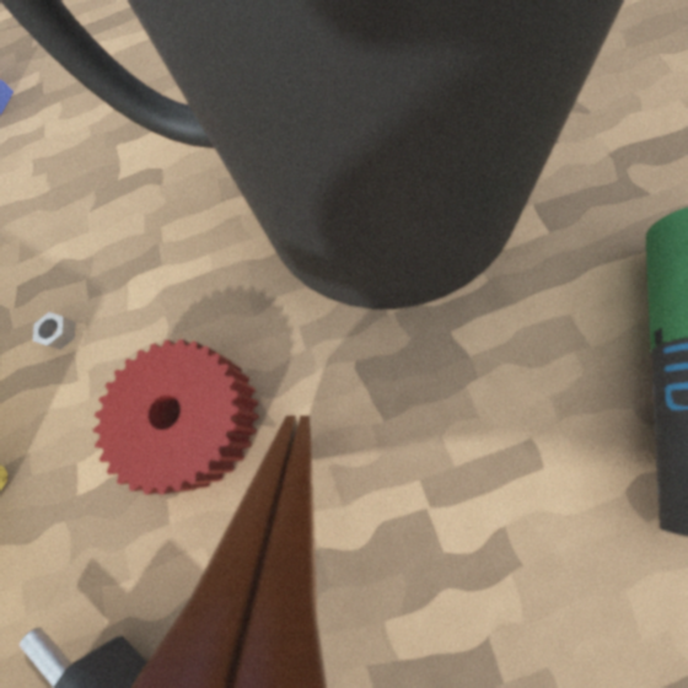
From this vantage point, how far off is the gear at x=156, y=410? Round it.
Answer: 10 centimeters
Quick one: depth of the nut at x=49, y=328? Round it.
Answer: 12 centimeters
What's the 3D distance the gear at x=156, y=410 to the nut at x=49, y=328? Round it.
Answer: 6 centimeters
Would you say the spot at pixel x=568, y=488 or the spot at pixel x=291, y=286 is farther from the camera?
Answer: the spot at pixel x=291, y=286
